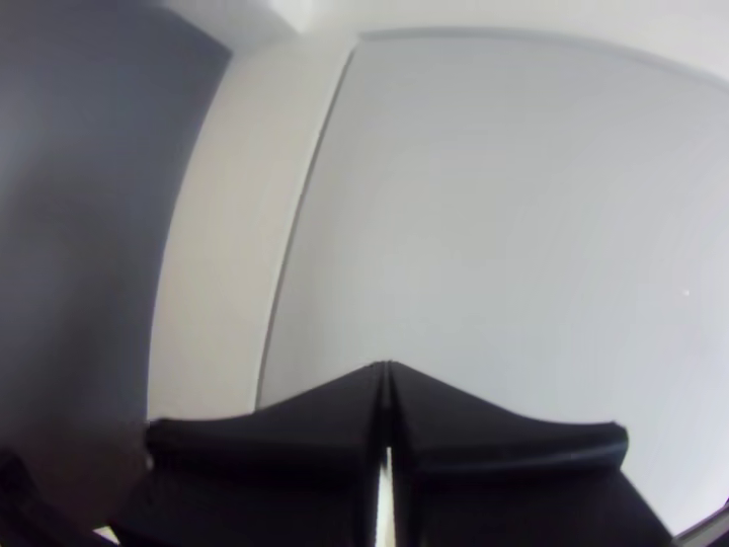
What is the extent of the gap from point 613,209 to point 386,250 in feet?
1.407

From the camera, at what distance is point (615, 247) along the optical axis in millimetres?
470

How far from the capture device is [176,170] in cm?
102.5

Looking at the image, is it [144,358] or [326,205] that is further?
[144,358]

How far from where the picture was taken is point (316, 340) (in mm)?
714

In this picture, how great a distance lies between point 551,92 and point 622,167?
20.4 cm

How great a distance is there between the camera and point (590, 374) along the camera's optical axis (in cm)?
46.2

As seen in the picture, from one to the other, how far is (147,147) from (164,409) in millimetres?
882

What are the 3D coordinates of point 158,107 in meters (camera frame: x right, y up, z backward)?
(-0.674, 0.535, -0.896)

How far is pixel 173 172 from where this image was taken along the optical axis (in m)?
1.018

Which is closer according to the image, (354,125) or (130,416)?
(354,125)

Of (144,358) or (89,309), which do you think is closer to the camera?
(89,309)

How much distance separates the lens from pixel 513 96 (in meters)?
0.582

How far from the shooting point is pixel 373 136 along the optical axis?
0.718m

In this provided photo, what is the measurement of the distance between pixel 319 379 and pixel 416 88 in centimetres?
65.8

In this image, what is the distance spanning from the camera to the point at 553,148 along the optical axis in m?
0.538

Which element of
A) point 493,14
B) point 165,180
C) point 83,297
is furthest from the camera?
point 165,180

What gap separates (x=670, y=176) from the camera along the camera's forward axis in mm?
425

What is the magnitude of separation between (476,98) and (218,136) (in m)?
0.796

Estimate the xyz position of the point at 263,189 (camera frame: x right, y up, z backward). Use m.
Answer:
(-0.261, 0.215, -0.857)

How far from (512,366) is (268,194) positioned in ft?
2.232

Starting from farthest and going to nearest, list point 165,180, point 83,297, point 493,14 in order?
point 165,180, point 83,297, point 493,14

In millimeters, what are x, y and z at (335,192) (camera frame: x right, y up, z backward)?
(-63, 174, -740)
